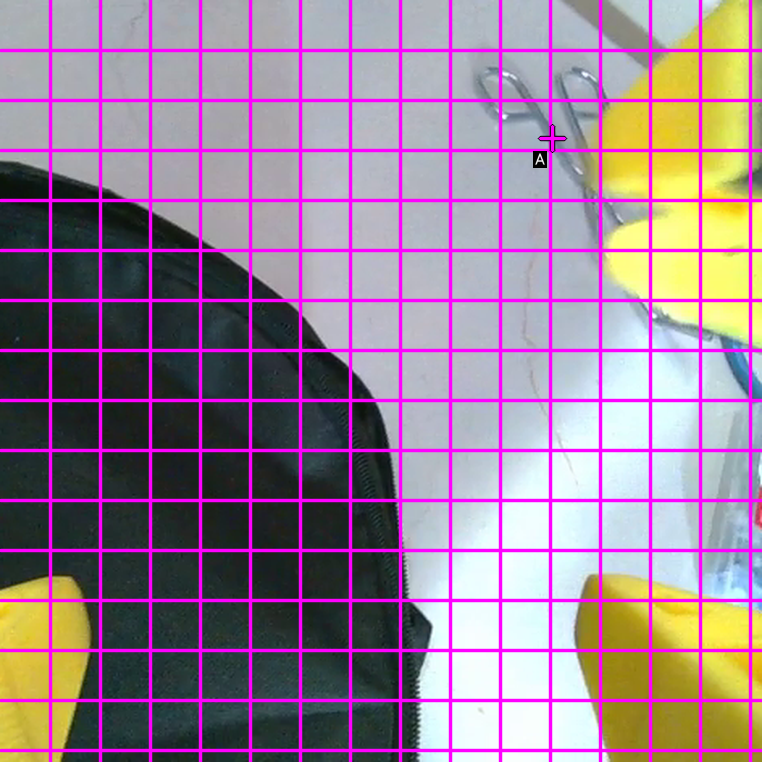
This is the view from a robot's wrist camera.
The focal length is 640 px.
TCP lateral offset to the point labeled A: Right: 0.153 metres.
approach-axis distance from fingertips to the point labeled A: 0.385 metres.
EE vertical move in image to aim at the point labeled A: Up.
